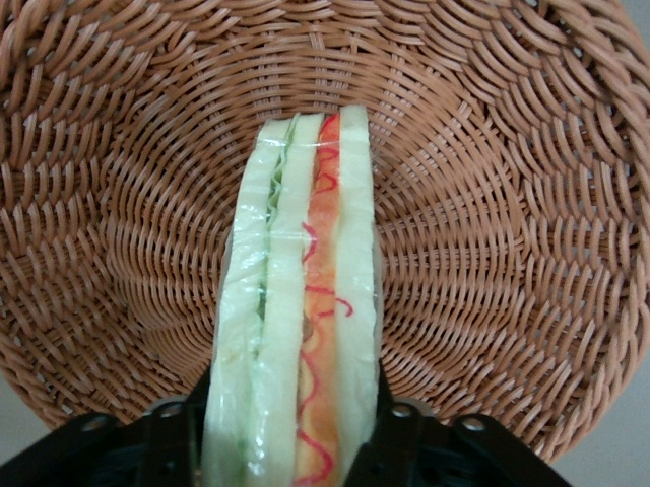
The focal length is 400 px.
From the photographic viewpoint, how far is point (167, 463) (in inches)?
3.42

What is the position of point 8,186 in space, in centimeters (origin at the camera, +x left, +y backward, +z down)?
(13.3, -16.3, -2.6)

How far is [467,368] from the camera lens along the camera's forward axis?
21.6 cm

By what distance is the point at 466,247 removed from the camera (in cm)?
19.6

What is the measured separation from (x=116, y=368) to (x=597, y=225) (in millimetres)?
243

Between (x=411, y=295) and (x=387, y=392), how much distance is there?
0.083m

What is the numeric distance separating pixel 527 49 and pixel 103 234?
21.0cm

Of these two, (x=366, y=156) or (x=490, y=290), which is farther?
(x=490, y=290)

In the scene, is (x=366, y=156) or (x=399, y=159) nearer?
(x=366, y=156)

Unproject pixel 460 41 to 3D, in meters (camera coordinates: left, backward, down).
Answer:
(-0.051, -0.150, -0.080)

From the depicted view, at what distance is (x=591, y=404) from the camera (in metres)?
0.172

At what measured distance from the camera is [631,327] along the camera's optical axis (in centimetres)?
15.8

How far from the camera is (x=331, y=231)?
0.133 metres

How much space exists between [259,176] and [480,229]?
11.0 cm

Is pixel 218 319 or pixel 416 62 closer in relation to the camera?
pixel 218 319

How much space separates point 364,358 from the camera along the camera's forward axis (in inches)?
4.61

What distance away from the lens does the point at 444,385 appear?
0.221 metres

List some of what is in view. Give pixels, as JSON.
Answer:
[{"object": "clear-wrapped sandwich", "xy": [297, 336]}]
